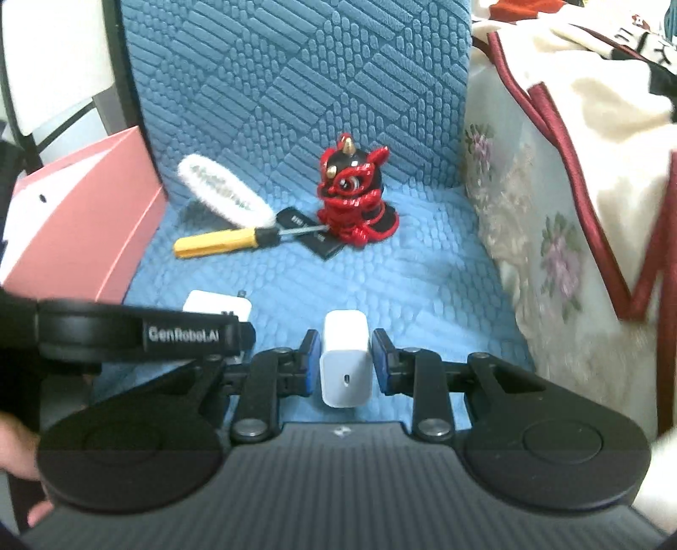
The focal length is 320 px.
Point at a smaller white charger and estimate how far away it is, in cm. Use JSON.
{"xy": [345, 360], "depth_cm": 12.5}
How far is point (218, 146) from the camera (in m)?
0.31
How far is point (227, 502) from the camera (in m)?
0.04
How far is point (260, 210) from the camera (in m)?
0.30
